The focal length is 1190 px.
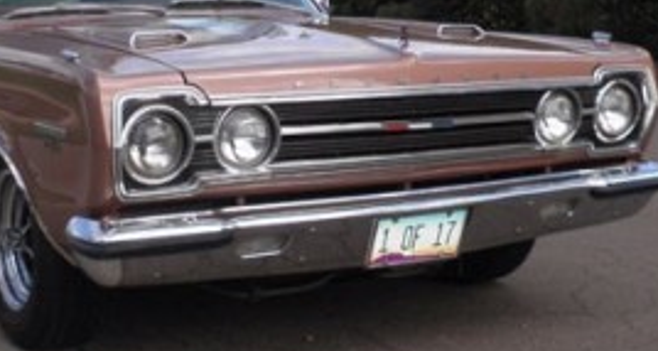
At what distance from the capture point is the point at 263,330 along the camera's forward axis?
482 cm

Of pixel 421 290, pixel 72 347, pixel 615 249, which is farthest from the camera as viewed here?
pixel 615 249

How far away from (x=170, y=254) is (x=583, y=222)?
5.52 ft

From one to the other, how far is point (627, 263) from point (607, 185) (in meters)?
1.63

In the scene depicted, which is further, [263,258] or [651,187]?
[651,187]

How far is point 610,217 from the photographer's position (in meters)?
4.60

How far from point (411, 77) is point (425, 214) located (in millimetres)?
460

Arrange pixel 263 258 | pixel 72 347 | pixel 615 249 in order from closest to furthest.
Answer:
pixel 263 258 → pixel 72 347 → pixel 615 249

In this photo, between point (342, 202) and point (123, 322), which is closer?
point (342, 202)

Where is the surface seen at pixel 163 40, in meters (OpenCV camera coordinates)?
(-0.57, -0.46, 4.03)

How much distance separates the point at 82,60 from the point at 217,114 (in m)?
0.48

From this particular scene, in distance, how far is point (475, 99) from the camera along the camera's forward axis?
13.7ft

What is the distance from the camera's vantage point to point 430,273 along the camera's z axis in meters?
5.53

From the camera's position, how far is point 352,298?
5.24 meters

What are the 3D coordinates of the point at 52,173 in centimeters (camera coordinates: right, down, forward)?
(-89, -1, 376)

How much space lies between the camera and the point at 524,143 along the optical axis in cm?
435

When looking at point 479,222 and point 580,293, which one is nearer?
point 479,222

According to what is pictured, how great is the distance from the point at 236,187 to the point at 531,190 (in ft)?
3.78

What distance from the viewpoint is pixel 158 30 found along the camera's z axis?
4298 millimetres

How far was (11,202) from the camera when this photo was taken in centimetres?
443

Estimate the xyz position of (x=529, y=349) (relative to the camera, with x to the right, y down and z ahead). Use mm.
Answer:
(742, 651, 4609)

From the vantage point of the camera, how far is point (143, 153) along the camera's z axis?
3593 mm

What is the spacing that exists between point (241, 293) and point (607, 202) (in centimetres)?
140
